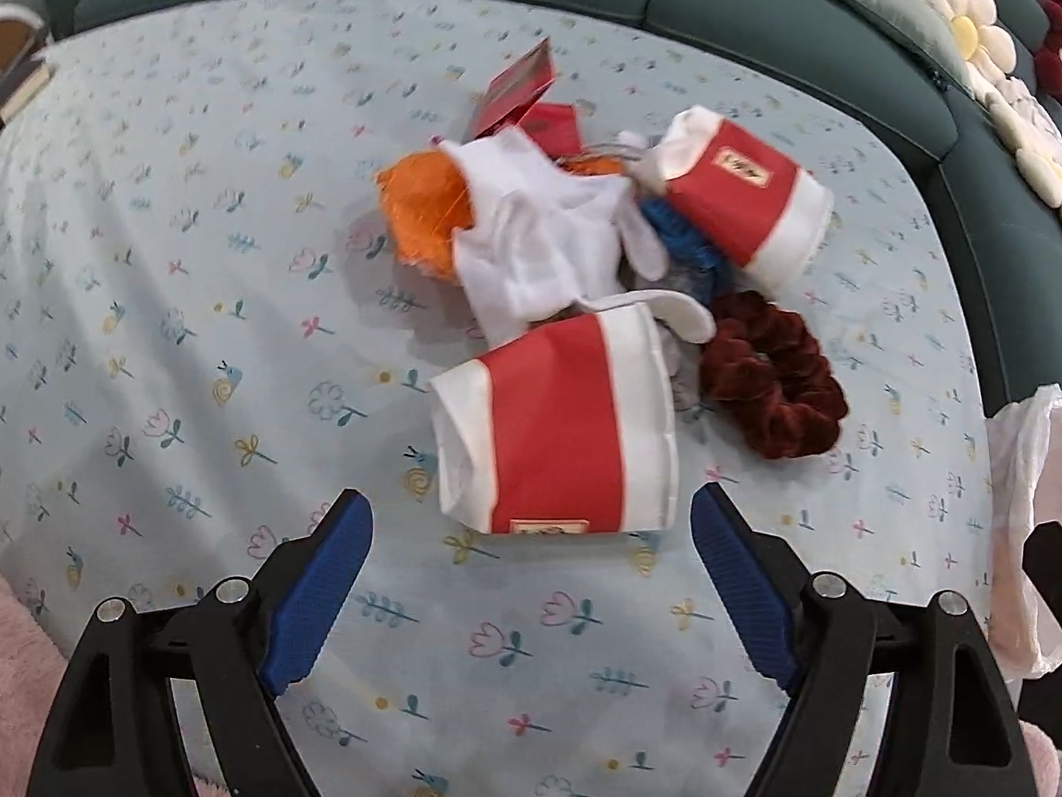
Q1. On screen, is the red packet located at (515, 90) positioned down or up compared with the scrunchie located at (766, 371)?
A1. up

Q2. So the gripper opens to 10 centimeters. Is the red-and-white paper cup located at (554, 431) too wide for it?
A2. no

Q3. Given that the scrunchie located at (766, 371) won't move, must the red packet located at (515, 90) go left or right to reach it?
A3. right

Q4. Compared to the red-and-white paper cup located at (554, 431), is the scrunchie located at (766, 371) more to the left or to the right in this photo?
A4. right

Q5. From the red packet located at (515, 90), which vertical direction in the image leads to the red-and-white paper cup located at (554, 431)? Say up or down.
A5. down

